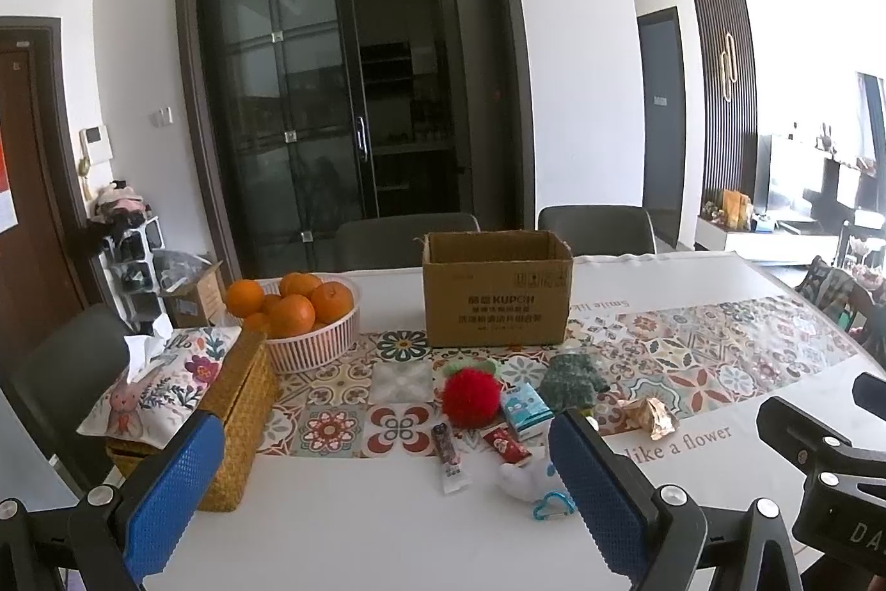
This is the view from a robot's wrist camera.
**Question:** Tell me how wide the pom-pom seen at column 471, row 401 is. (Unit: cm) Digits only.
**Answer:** 7.1

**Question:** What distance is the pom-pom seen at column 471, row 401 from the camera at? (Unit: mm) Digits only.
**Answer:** 457

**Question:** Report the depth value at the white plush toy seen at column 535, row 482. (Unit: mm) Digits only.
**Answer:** 350

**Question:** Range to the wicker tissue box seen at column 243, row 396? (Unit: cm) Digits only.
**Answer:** 45.0

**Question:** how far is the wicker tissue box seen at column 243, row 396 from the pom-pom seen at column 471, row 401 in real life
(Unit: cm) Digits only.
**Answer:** 27.7

